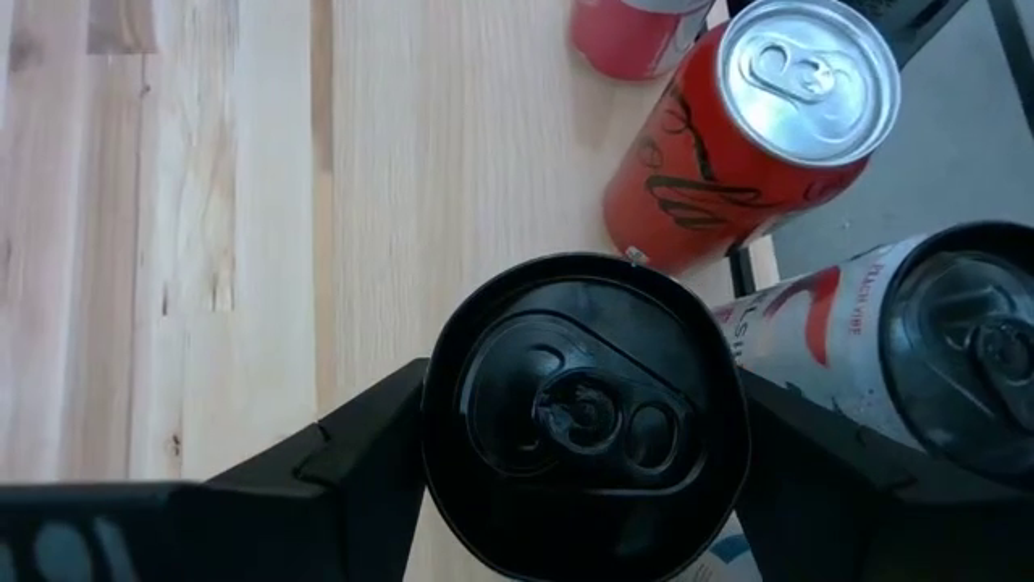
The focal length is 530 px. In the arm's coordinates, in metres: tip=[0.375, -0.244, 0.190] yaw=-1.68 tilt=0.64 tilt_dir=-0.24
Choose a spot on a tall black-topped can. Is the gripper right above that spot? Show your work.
Tall black-topped can: pixel (584, 411)
Going straight down, the gripper lands at: (573, 383)
Error right in the image ≈ -0.002 m
Error up in the image ≈ -0.006 m
Image right, in the arm's axes = (cos(yaw), sin(yaw)) = (cos(-1.68), sin(-1.68)) = (-0.109, -0.994)
Image up, in the arm's axes = (-sin(yaw), cos(yaw)) = (0.994, -0.109)
Move = error right × image right + error up × image up = -0.002 × (-0.109, -0.994) + (-0.006) × (0.994, -0.109) = (-0.006, 0.003) m
Target = tip + move = (0.375, -0.244) + (-0.006, 0.003) = (0.369, -0.241) m
Length of the move = √((-0.006)² + 0.003²) = 0.007 m
Lined up (within 0.02 m)? 0.007 < 0.02, so yes
